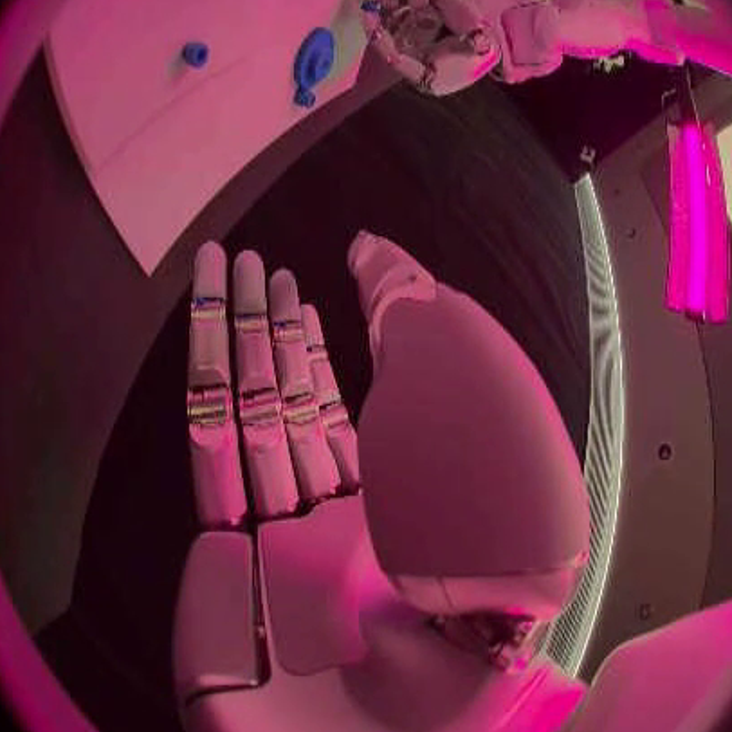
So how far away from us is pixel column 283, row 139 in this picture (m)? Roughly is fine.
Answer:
0.30 m or so.
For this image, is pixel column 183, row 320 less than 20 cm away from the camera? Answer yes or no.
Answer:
no
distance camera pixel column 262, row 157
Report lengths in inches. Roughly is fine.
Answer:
Close to 11 in.
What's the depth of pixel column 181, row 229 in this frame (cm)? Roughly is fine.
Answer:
Looks like 19 cm.
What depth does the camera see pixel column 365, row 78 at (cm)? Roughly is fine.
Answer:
34 cm or so.
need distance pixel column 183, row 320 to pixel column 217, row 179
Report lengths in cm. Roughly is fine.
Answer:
That's roughly 14 cm.
